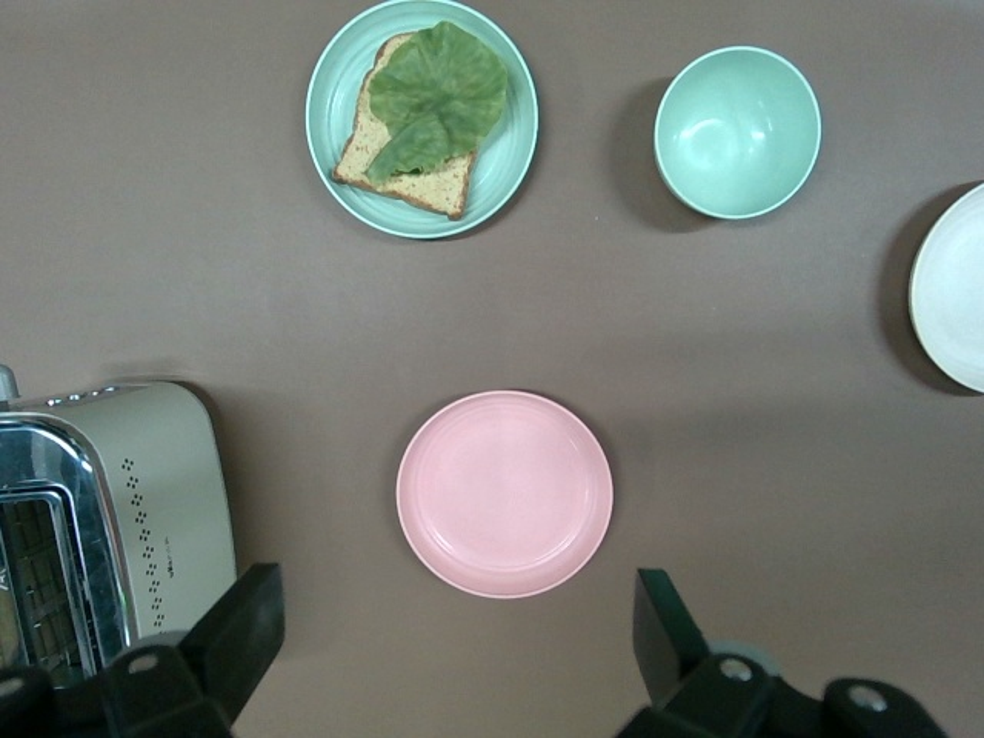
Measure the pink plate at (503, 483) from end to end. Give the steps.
True size ≈ 20.0 cm
Endpoints: (397, 494), (612, 494)
Apparent size = 612 − 397 = 215 px
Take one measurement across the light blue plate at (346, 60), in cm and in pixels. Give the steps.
True size ≈ 19.9 cm
Endpoints: (306, 119), (537, 119)
Apparent size = 537 − 306 = 231 px
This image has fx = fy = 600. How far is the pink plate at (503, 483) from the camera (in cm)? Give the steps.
Depth = focal length × true size ÷ apparent size = 600 × 20.0 ÷ 215 = 55.8 cm
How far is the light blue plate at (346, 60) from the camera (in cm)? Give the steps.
Depth = focal length × true size ÷ apparent size = 600 × 19.9 ÷ 231 = 51.7 cm
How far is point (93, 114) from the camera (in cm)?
52.8
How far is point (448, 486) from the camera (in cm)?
56.6
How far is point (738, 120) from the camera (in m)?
0.517
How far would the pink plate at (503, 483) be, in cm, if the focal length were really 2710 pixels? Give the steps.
Depth = focal length × true size ÷ apparent size = 2710 × 20.0 ÷ 215 = 252.1 cm
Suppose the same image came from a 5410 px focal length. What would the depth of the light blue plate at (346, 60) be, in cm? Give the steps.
Depth = focal length × true size ÷ apparent size = 5410 × 19.9 ÷ 231 = 466.1 cm
